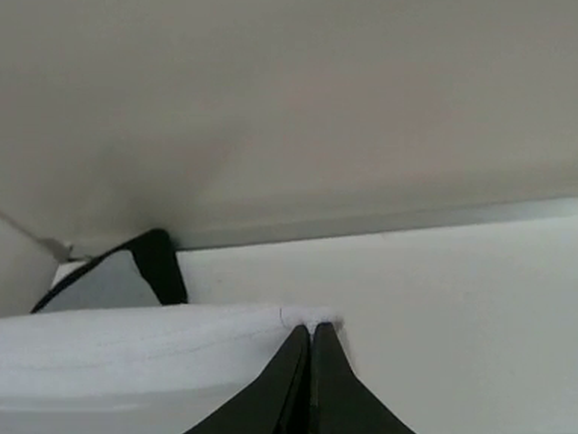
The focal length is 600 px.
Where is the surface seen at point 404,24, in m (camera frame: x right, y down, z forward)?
(0.088, -0.145, 0.456)

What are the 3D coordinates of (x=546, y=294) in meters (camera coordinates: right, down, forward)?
(0.246, 0.073, 0.546)

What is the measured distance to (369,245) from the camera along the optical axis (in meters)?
0.671

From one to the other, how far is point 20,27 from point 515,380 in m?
0.537

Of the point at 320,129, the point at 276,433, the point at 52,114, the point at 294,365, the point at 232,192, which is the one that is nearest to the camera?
the point at 276,433

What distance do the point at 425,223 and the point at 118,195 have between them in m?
0.389

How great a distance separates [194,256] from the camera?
0.791 m

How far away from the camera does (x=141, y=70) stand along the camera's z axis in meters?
0.563

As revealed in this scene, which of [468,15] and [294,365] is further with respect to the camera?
[468,15]

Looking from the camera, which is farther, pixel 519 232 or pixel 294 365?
pixel 519 232

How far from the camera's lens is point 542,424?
0.483 meters

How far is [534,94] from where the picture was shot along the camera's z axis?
0.486m

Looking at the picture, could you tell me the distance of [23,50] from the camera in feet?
1.880

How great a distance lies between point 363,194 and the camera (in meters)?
0.666

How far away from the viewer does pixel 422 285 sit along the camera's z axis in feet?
2.010

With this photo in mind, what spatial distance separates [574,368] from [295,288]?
311 millimetres

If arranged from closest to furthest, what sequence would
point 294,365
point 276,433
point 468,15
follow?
1. point 276,433
2. point 294,365
3. point 468,15

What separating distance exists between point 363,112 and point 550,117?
16.3cm

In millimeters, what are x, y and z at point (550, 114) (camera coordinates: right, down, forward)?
(225, -89, 503)

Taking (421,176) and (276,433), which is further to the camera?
(421,176)

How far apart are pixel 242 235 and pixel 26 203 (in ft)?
1.040

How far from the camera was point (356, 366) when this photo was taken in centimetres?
59.5

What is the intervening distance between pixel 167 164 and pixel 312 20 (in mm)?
284
